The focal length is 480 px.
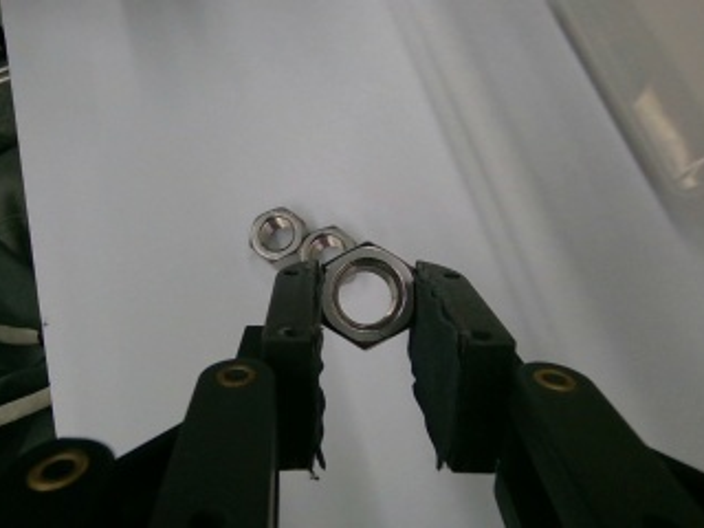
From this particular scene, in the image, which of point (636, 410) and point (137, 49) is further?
point (137, 49)

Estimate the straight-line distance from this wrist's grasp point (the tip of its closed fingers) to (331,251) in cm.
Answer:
7.6

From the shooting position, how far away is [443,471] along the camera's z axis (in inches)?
6.58

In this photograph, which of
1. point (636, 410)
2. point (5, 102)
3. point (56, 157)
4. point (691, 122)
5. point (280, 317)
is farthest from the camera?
point (5, 102)

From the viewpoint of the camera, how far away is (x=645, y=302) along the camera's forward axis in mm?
176

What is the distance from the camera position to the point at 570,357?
6.83 inches

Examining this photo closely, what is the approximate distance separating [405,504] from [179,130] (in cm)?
18.3

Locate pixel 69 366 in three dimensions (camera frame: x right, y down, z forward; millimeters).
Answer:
(-118, 43, 191)

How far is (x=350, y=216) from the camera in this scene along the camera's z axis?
19.7 cm

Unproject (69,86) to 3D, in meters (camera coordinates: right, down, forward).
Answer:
(-0.144, -0.090, 0.232)

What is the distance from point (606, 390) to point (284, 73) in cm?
18.4

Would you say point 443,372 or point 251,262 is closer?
point 443,372

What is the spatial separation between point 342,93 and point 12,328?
0.270 metres

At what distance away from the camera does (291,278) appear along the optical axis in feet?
0.307

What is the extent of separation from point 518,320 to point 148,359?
144 millimetres

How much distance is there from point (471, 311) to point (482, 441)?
0.021 meters

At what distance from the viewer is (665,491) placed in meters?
0.051

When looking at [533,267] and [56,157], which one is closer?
[533,267]

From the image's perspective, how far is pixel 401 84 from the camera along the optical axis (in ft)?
0.696

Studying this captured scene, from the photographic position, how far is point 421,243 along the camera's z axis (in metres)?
0.191

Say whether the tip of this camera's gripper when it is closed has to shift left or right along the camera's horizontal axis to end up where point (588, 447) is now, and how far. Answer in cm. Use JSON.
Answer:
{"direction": "right", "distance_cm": 2.7}

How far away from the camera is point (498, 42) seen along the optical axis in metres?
0.213

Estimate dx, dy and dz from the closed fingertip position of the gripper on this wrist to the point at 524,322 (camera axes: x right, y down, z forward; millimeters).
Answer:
(62, 15, 66)

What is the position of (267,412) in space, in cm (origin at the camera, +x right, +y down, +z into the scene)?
(-1.1, 1.9, 6.1)

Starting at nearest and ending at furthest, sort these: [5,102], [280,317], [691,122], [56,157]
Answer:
[280,317], [691,122], [56,157], [5,102]

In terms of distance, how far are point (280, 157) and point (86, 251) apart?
0.096 metres

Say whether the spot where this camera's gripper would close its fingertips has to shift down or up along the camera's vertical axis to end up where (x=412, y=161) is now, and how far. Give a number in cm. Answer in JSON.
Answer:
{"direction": "up", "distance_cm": 4.9}
